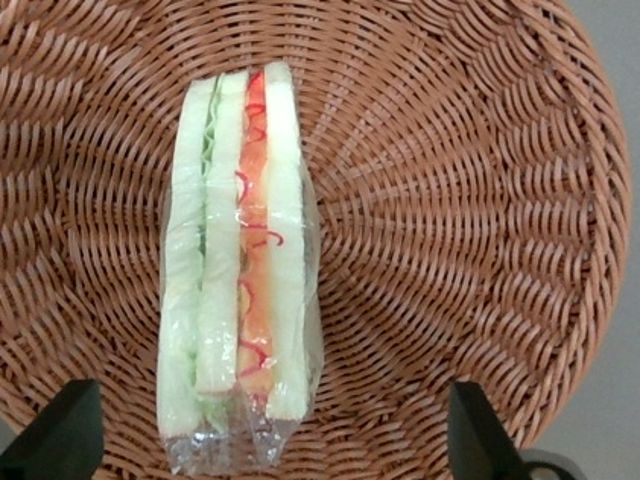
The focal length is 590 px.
How long is a straight line from the fingertips to the basket at column 462, row 129, in centimeters? Return JSON.

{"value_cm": 16.4}

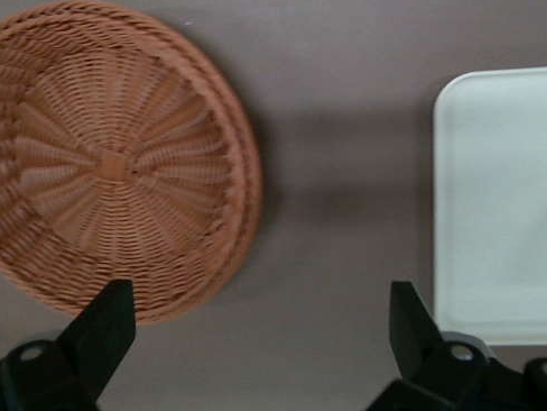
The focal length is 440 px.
How long is a straight line from the fingertips to the basket at column 99, row 149, in centimeters? Return JSON.

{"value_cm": 30.8}

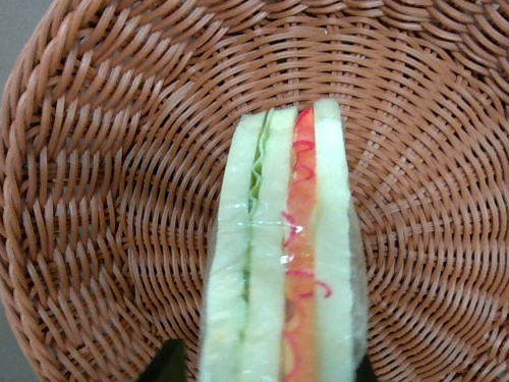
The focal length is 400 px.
How long is a straight line from the fingertips to the basket at column 474, row 86, in centimeters? Return JSON.

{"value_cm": 15.6}

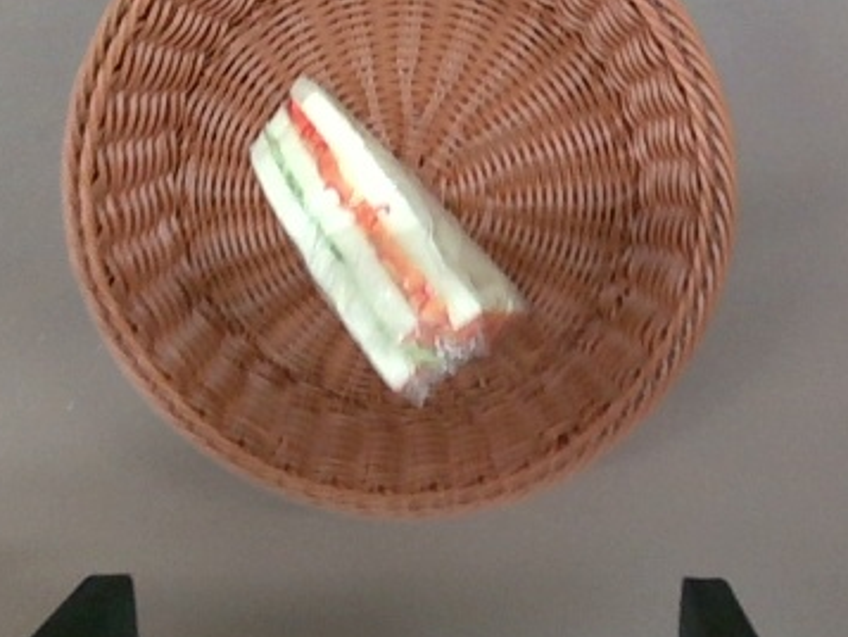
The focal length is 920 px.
How long is a straight line from the fingertips to the basket at column 511, row 46, in centimeters? Return JSON.

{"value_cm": 30.9}

